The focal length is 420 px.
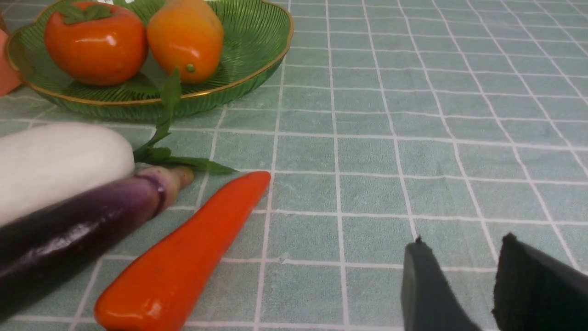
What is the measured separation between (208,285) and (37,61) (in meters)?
0.278

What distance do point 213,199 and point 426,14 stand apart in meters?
0.398

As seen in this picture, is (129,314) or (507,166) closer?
(129,314)

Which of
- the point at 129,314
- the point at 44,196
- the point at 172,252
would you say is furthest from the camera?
the point at 44,196

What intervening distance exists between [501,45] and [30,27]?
47.7cm

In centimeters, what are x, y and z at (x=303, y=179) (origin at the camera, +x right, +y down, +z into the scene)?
(0.1, 0.5, 30.0)

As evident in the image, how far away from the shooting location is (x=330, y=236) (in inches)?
10.39

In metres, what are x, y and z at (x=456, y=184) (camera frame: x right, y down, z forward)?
(0.111, 0.008, 0.301)

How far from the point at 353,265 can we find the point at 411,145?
0.127m

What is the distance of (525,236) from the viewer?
0.877 feet

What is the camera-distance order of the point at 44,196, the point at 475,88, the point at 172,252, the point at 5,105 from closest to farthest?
the point at 172,252 → the point at 44,196 → the point at 5,105 → the point at 475,88

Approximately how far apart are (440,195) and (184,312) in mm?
186

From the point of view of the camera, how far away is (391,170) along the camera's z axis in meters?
0.310

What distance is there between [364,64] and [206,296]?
0.950 ft

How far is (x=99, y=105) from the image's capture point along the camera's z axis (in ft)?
0.999

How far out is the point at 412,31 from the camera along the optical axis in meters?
0.488

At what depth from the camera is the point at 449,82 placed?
0.406 meters

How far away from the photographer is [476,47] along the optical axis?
46.2 cm

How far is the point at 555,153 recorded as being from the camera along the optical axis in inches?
12.94

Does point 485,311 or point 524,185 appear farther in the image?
point 524,185

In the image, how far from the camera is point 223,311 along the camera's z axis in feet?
0.738

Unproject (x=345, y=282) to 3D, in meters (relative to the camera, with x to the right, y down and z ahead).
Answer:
(0.025, 0.063, 0.240)

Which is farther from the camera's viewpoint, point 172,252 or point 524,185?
point 524,185
